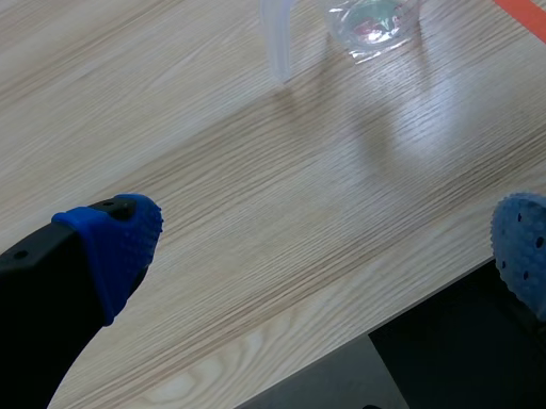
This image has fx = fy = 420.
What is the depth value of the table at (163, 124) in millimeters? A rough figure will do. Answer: 364
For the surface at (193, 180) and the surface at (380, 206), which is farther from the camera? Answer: surface at (193, 180)
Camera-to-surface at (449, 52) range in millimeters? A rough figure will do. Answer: 308
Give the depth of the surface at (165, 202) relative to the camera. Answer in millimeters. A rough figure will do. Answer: 332
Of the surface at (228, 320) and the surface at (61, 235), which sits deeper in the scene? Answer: surface at (228, 320)
